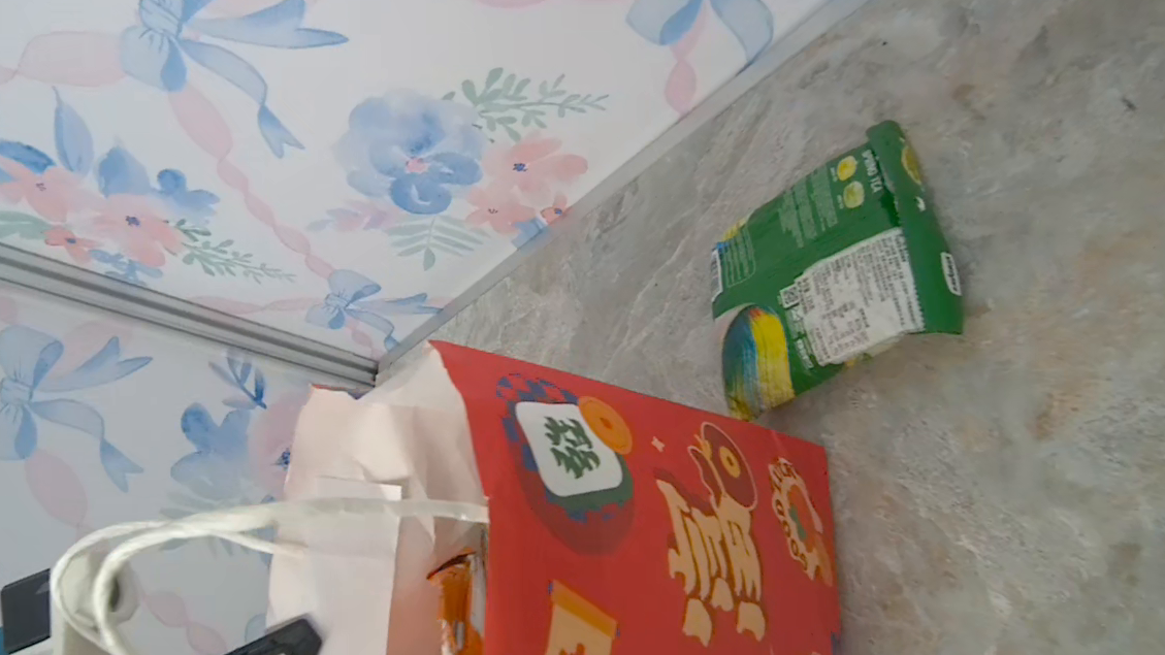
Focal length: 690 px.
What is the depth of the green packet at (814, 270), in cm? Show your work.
Physical size: about 13.6 cm
Opposite edges: (712, 313), (936, 221)
Size in pixels = sqrt((936 - 712)^2 + (313 - 221)^2) = 242 px
Distance = focal length * physical size / size in pixels = 690 * 13.6 / 242 = 38.8 cm
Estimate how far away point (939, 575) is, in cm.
34.0
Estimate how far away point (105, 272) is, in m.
0.822
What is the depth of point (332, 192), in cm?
70.4
